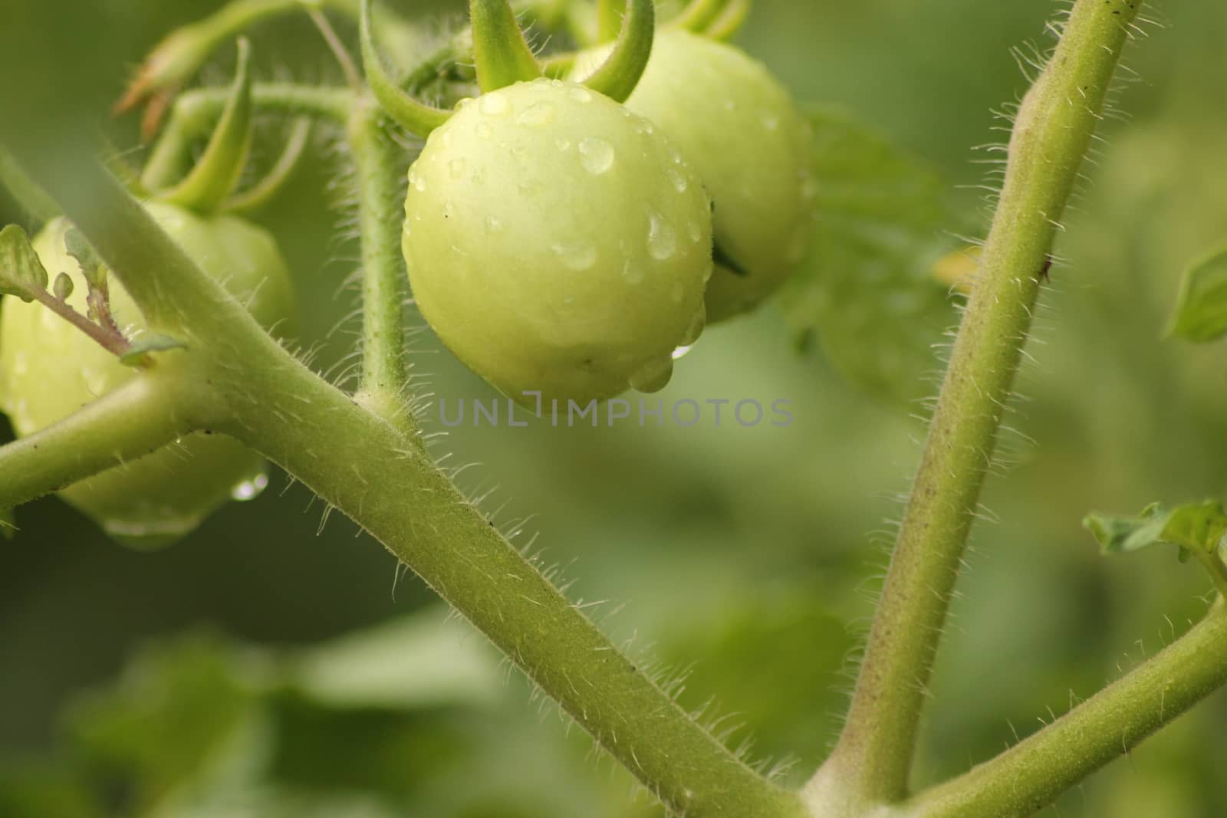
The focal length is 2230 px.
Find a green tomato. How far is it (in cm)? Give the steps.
Pixel: (558, 244)
Edges: (463, 104), (659, 386)
Span in pixels = √((659 - 463)² + (386 - 104)²) = 343 px
Physical span ≈ 2.5 cm
Distance = focal length · physical span / span in pixels = 2230 · 2.5 / 343 = 16.3 cm
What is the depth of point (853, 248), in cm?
23.4
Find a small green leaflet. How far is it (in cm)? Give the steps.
Pixel: (874, 263)
Edges: (862, 125), (886, 398)
Span in pixels = √((886 - 862)² + (398 - 125)²) = 274 px
Physical span ≈ 2.9 cm
Distance = focal length · physical span / span in pixels = 2230 · 2.9 / 274 = 23.6 cm
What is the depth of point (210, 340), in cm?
16.0
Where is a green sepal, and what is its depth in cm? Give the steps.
Pixel: (221, 149)
Edges: (195, 211), (251, 48)
Span in pixels = √((251 - 195)² + (211 - 48)²) = 172 px
Physical span ≈ 1.5 cm
Distance = focal length · physical span / span in pixels = 2230 · 1.5 / 172 = 19.4 cm
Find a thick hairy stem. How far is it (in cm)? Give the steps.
Pixel: (382, 267)
Edges: (372, 106), (392, 422)
Span in pixels = √((392 - 372)² + (422 - 106)²) = 317 px
Physical span ≈ 2.5 cm
Distance = focal length · physical span / span in pixels = 2230 · 2.5 / 317 = 17.6 cm
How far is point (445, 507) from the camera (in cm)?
16.6
